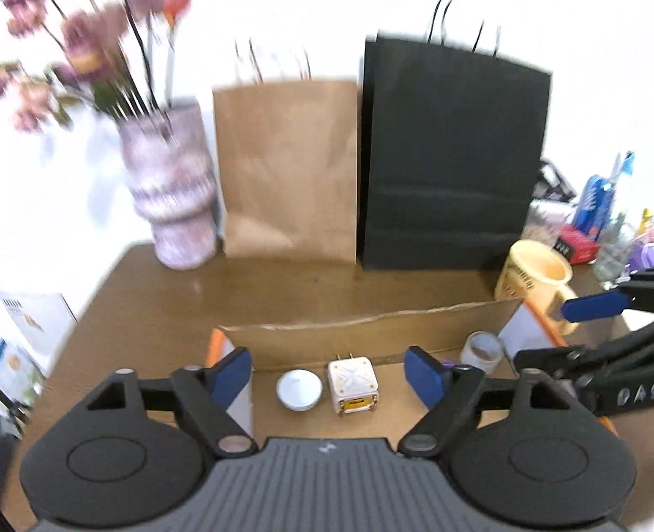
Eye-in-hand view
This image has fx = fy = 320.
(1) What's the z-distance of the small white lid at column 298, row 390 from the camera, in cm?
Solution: 28.2 cm
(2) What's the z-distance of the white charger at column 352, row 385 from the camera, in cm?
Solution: 26.9 cm
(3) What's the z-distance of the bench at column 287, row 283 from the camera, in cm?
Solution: 43.8 cm
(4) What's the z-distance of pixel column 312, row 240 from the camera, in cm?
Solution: 46.6 cm
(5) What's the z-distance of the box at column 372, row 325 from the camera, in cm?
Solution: 29.8 cm
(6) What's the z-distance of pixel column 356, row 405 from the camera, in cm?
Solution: 27.1 cm
